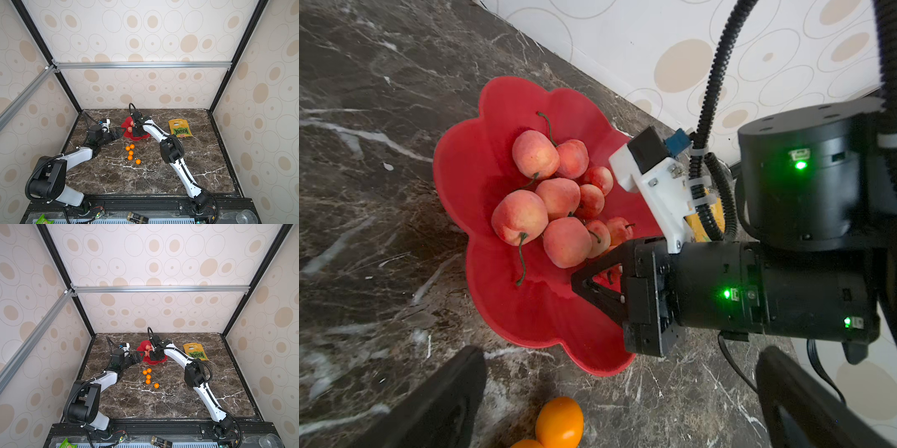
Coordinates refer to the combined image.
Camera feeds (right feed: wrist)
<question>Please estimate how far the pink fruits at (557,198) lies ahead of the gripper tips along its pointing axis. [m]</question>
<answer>Estimated 0.161 metres.</answer>
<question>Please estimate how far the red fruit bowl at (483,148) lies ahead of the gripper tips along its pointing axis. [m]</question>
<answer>Estimated 0.151 metres.</answer>
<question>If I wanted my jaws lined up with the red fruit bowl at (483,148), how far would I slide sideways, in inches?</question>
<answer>Something like 4.2 inches left.</answer>
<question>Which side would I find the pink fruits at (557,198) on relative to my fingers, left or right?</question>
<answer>It's left for the pink fruits at (557,198).</answer>
